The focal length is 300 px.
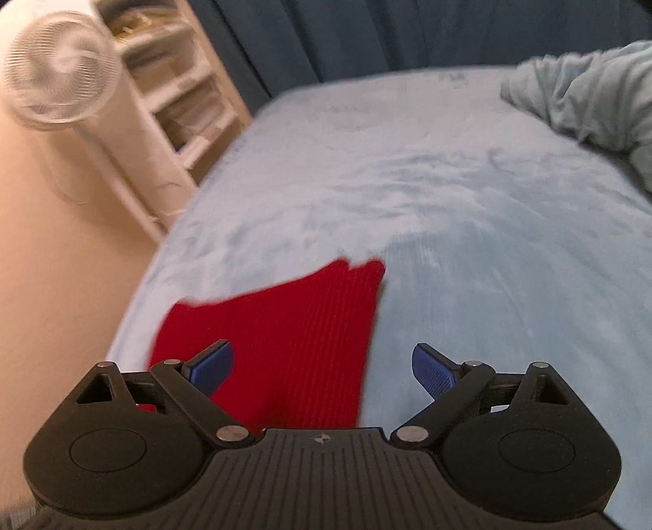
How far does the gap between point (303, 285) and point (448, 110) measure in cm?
59.8

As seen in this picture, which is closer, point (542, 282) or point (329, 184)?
point (542, 282)

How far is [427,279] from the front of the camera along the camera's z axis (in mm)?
353

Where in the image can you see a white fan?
[61, 69]

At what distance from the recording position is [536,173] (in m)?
0.411

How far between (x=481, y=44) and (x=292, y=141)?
778 mm

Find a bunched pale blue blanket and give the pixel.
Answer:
(590, 94)

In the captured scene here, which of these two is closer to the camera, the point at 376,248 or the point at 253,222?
the point at 376,248

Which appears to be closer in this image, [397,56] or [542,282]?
[542,282]

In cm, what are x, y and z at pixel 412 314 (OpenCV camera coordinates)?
(9.5, 4.3, 32.9)

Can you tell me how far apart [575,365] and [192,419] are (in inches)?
13.14

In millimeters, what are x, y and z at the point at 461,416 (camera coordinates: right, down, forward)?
(34, 35, 66)

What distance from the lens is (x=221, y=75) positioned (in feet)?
3.317

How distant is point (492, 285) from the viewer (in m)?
0.317

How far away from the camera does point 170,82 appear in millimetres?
847

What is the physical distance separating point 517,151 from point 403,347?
17.64 inches

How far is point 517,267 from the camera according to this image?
32.0 cm

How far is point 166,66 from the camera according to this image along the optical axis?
2.669 feet

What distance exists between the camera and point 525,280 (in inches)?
12.03
